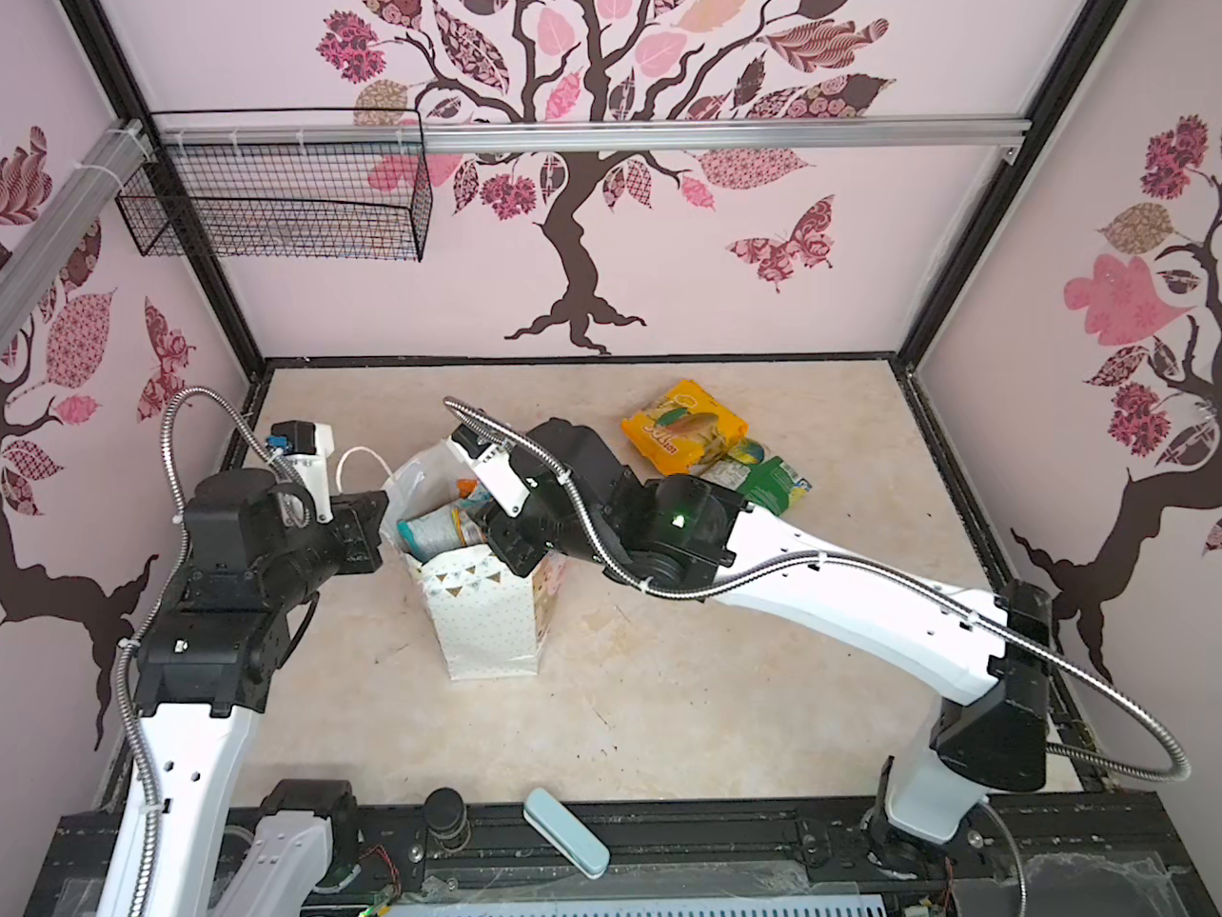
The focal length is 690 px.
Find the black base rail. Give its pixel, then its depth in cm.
(373, 864), 73.5 cm
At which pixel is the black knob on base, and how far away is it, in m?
(444, 809), 0.687 m
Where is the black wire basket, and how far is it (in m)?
(355, 183), 0.964 m
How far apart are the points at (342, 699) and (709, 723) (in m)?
0.458
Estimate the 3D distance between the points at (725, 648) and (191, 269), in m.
0.959
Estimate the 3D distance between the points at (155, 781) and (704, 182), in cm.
96.4
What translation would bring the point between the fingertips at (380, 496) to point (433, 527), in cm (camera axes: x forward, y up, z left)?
7.9, -4.3, -4.1
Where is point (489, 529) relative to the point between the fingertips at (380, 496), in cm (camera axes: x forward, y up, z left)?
-11.9, -1.6, -12.4
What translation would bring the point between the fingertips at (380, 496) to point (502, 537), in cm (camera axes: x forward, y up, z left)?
-11.0, -2.4, -13.5
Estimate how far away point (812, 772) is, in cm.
81.6
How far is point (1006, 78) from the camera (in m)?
0.917
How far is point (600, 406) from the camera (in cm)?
118.0
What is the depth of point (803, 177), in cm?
103.0
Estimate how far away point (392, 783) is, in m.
0.801
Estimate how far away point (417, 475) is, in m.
0.802
